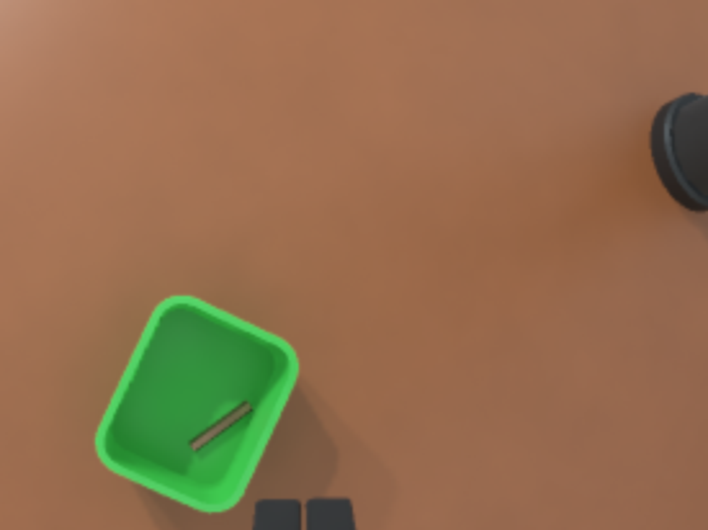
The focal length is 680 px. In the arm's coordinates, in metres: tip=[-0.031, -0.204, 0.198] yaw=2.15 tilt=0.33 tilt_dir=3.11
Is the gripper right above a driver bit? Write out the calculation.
Driver bit: at (220, 425)
Spot straight below the gripper: (215, 407)
Offset right in the image ≈ 0.002 m
Offset up in the image ≈ -0.010 m
Image right, in the arm's axes = (cos(yaw), sin(yaw)) = (cos(2.15), sin(2.15)) = (-0.547, 0.837)
Image up, in the arm's axes = (-sin(yaw), cos(yaw)) = (-0.837, -0.547)
Move = offset right × image right + offset up × image up = 0.002 × (-0.547, 0.837) + (-0.010) × (-0.837, -0.547) = (0.007, 0.007) m
Target = tip + move = (-0.031, -0.204) + (0.007, 0.007) = (-0.024, -0.197) m
Length of the move = √(0.007² + 0.007²) = 0.010 m
Lined up (within 0.02 m)? 0.010 < 0.02, so yes
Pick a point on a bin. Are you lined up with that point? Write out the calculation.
Bin: at (191, 400)
Spot straight below the gripper: (215, 407)
Offset right in the image ≈ -0.013 m
Offset up in the image ≈ 0.004 m
Image right, in the arm's axes = (cos(yaw), sin(yaw)) = (cos(2.15), sin(2.15)) = (-0.547, 0.837)
Image up, in the arm's axes = (-sin(yaw), cos(yaw)) = (-0.837, -0.547)
Move = offset right × image right + offset up × image up = -0.013 × (-0.547, 0.837) + 0.004 × (-0.837, -0.547) = (0.004, -0.013) m
Target = tip + move = (-0.031, -0.204) + (0.004, -0.013) = (-0.027, -0.217) m
Length of the move = √(0.004² + (-0.013)²) = 0.014 m
Lined up (within 0.02 m)? 0.014 < 0.02, so yes
